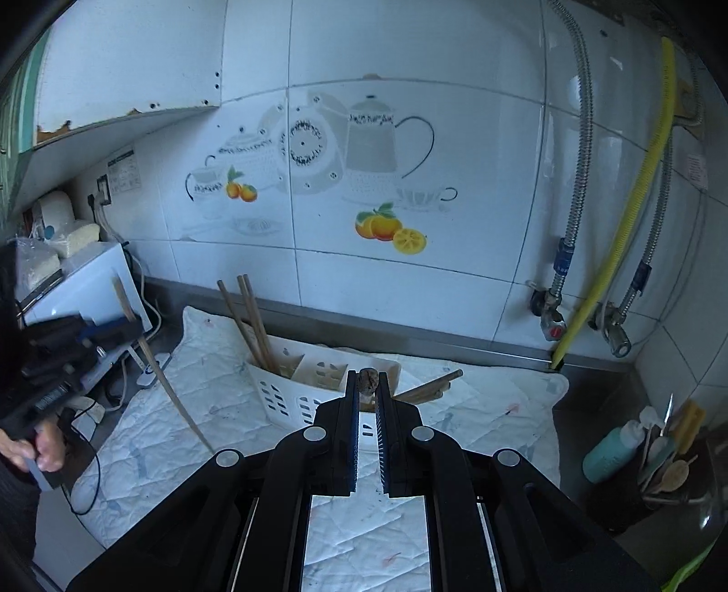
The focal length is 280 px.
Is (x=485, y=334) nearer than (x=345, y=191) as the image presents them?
No

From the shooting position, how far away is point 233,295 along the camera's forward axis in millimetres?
516

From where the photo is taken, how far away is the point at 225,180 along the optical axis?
0.385 metres

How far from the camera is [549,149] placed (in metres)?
0.243

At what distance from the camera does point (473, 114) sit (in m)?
0.252

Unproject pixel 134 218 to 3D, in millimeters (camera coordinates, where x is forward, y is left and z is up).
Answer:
(492, 561, 225)

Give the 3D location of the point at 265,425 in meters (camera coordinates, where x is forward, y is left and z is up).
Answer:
(0.407, 0.158, -0.187)

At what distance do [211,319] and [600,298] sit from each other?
70.6 cm

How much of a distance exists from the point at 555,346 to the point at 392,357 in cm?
28.0

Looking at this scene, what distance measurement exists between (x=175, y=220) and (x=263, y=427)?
1.433 feet

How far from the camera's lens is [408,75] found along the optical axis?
24.4 centimetres

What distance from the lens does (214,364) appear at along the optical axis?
0.506 meters

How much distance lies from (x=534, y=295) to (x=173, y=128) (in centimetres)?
67.2

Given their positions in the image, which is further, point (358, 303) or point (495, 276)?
point (358, 303)

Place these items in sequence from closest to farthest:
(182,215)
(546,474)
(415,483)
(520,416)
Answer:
(415,483), (546,474), (520,416), (182,215)

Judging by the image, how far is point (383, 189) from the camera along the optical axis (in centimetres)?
33.9

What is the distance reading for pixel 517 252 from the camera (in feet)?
1.087

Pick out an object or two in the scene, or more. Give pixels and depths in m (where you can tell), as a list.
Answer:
- white appliance (91,282)
- tiled wall (409,136): 0.291 m
- teal bottle (609,455)
- yellow pipe (634,205)
- wooden chopstick (368,382)
- white slotted utensil holder (282,391): 0.335 m
